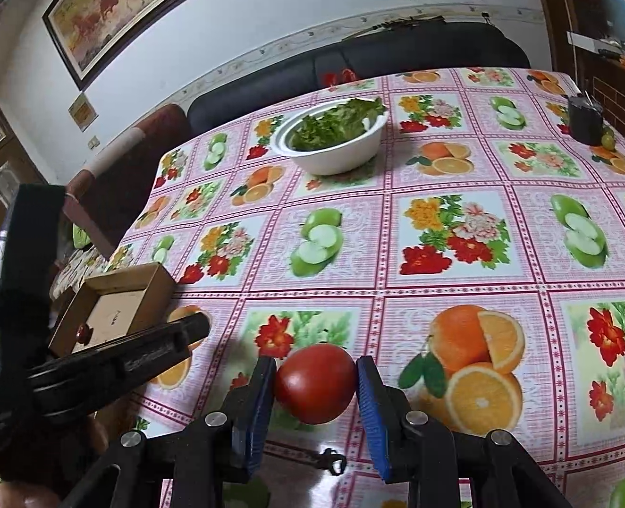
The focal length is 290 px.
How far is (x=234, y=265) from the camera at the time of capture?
0.958 ft

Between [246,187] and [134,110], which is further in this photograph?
[134,110]

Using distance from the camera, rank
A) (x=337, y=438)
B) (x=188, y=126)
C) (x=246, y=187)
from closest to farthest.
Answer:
1. (x=337, y=438)
2. (x=246, y=187)
3. (x=188, y=126)

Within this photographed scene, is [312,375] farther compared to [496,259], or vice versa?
[496,259]

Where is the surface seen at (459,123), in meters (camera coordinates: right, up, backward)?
(0.201, 0.186, -0.338)

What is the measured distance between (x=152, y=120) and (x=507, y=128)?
1.791 metres

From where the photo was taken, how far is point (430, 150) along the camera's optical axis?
0.321m

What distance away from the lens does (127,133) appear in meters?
1.299

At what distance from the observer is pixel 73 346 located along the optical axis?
0.306 meters

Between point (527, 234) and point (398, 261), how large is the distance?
4.56 inches

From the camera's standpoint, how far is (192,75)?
1512mm

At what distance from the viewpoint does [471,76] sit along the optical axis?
0.372 meters

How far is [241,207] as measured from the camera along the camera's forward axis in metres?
0.370

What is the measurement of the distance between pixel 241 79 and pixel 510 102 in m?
1.496

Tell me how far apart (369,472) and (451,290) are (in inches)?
5.18

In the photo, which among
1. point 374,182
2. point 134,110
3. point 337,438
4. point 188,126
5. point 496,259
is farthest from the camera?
point 134,110

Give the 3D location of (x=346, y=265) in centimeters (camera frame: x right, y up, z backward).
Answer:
(2.8, -0.9, -23.8)

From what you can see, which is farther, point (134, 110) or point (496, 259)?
point (134, 110)

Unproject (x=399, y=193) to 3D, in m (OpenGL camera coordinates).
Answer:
(0.086, 0.062, -0.278)

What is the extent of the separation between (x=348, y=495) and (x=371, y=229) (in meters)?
0.209

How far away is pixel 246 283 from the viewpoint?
268 millimetres

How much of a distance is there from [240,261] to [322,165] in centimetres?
13.9

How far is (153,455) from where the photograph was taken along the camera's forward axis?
58 mm
